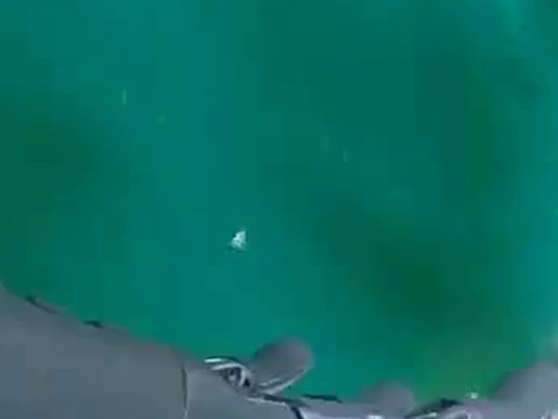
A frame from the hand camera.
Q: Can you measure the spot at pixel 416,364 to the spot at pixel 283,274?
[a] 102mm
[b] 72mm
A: [b]
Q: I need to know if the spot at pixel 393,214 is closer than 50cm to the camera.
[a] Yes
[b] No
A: [a]
